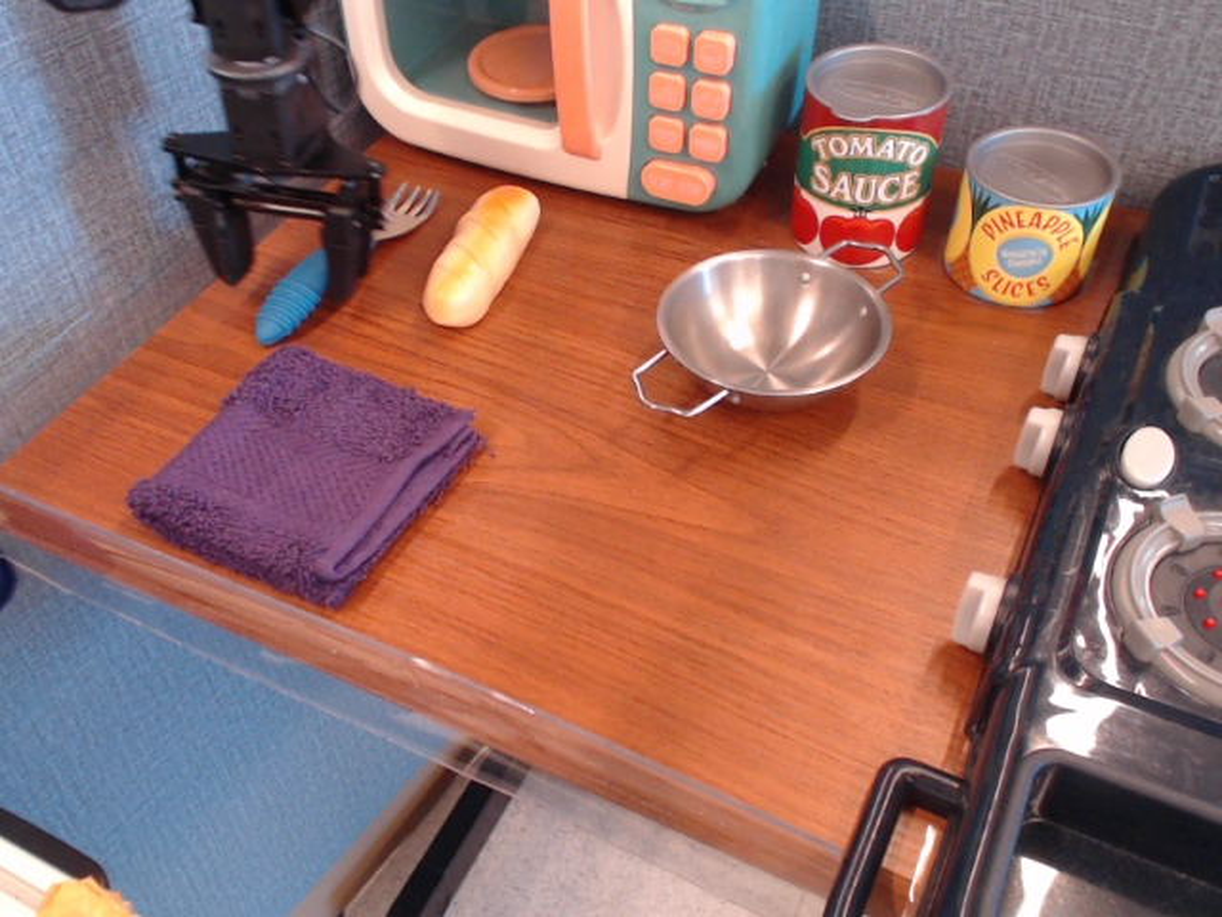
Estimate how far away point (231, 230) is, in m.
0.541
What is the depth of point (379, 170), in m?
0.504
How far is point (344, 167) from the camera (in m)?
0.505
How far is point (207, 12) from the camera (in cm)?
45.9
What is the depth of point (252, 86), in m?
0.479
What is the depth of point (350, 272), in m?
0.530
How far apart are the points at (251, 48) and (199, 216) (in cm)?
8.9
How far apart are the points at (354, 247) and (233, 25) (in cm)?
10.3
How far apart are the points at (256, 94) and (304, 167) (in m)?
0.036
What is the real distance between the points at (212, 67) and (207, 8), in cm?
2.3
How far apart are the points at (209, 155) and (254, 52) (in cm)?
5.9
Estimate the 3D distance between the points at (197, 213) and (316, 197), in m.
0.055
